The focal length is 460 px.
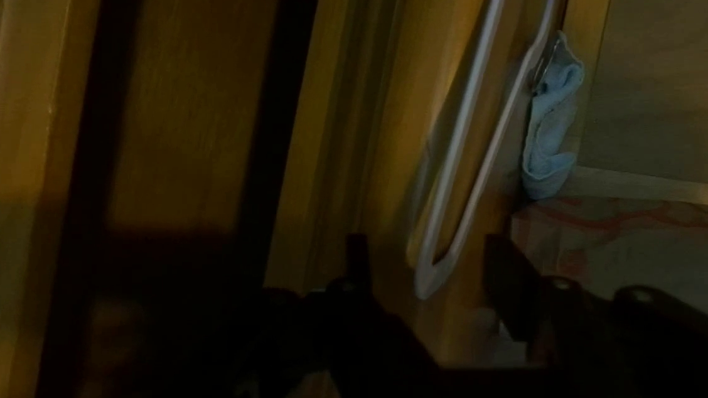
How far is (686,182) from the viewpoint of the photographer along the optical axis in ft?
1.58

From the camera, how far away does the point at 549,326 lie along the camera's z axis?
0.338 ft

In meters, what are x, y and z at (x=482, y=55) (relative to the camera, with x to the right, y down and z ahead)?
(0.053, -0.059, 0.192)

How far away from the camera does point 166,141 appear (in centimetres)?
36.9

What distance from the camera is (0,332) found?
15.5 cm

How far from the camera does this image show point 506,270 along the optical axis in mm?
146

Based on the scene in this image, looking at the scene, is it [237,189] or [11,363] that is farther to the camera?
[237,189]

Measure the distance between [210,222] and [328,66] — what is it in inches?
8.99

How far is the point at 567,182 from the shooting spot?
514mm

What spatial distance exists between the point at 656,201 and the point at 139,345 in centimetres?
47.3

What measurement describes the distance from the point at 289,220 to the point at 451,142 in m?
0.12

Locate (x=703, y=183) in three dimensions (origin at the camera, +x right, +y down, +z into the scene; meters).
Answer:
(0.357, -0.016, 0.478)

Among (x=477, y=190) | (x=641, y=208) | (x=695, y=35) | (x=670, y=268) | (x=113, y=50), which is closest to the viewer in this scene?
(x=477, y=190)

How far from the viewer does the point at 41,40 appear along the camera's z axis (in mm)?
153

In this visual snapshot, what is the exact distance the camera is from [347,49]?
252 millimetres

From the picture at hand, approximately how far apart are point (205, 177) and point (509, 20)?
0.28m

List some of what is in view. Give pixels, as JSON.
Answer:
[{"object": "hanger", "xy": [461, 130]}]

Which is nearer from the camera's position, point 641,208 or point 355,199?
point 355,199
